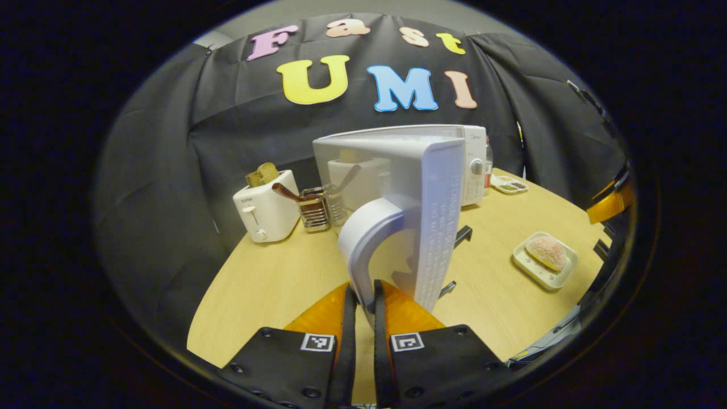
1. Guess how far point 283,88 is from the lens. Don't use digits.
Twenty-three inches.
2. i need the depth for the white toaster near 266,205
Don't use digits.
Sixteen inches.
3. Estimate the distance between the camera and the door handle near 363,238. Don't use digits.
Four inches.
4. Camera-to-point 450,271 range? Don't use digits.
Eleven inches.
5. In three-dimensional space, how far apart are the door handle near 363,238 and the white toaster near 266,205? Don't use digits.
Fifteen inches.
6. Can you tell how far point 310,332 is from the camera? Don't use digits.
Three inches.
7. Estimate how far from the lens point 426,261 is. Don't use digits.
Four inches.
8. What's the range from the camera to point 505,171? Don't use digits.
Twenty-eight inches.
